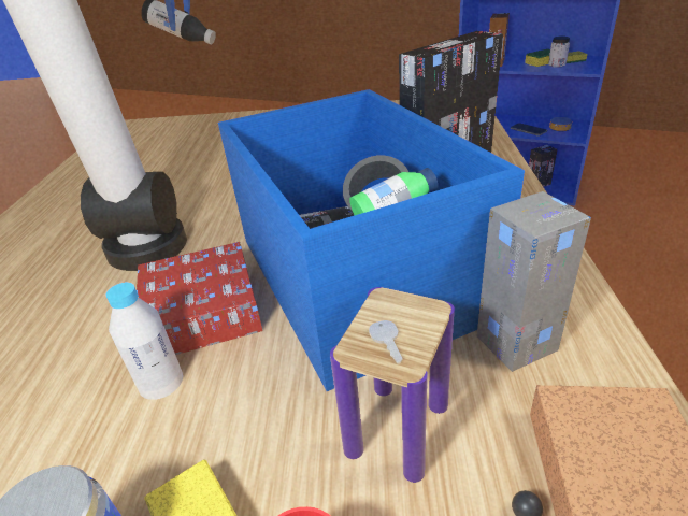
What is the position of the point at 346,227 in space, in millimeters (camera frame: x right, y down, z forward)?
(3, -30, 469)

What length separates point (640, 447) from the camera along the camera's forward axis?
43.7cm

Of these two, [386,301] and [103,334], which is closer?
[386,301]

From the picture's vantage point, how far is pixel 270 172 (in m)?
0.810

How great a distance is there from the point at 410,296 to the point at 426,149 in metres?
0.282

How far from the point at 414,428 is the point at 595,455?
0.541 feet

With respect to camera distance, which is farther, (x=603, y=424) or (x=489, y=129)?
(x=489, y=129)

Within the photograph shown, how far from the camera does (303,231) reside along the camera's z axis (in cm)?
46.4

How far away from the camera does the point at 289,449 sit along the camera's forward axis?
1.710ft

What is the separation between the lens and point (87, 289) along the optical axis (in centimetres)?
79.1

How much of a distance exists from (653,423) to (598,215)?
68.27 inches

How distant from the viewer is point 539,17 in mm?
1969

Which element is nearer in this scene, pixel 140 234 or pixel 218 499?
pixel 218 499

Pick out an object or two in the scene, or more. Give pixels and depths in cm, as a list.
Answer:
- bottle (143,343): 54.4 cm
- ball (527,504): 42.9 cm
- box (529,276): 49.9 cm

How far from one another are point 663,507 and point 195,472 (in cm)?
41.0

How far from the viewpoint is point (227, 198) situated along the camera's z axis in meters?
1.017

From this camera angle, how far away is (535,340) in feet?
1.863

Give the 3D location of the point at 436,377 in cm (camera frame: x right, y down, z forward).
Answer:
(9.8, 12.6, 51.0)
